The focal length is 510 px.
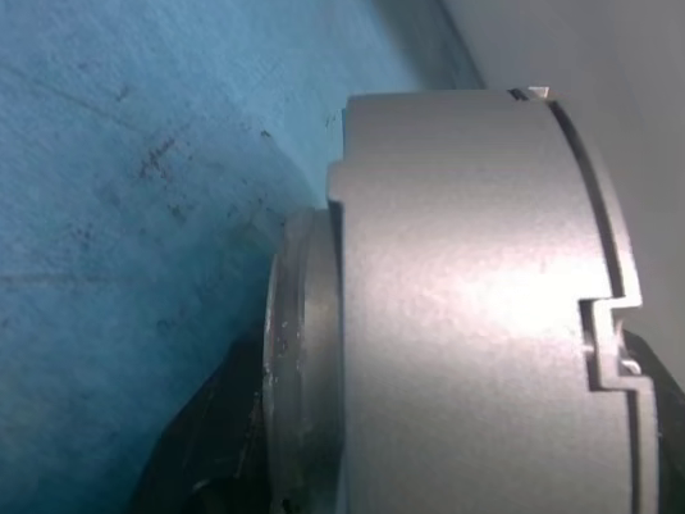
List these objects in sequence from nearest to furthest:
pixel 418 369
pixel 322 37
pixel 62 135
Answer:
pixel 418 369 < pixel 62 135 < pixel 322 37

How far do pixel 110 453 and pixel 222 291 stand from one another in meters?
0.040

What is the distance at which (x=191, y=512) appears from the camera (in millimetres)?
62

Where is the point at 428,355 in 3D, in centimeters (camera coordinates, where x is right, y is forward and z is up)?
(1.0, 5.7, -1.1)

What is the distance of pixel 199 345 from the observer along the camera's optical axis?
0.099 meters

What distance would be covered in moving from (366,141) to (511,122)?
2.2 centimetres

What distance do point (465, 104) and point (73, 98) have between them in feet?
0.239

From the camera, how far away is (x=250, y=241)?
0.403 ft

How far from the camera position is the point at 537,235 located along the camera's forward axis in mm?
62

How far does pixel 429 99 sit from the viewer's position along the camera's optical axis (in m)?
0.077

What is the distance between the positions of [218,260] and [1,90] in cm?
4.8

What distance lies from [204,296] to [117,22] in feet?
0.213

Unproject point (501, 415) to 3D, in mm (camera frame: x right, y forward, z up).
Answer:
(18, 55, -18)

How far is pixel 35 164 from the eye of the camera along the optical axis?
86 millimetres

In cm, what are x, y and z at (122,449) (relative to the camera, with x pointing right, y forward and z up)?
(-3.5, 7.9, -3.0)

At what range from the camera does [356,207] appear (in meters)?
0.064

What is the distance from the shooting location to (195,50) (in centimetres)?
13.5

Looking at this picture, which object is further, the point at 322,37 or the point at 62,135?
the point at 322,37

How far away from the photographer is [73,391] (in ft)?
0.252

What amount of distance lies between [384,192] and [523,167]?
19mm

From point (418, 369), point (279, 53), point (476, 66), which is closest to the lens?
point (418, 369)

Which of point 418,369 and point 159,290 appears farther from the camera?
point 159,290

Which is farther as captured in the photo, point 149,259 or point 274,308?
point 149,259
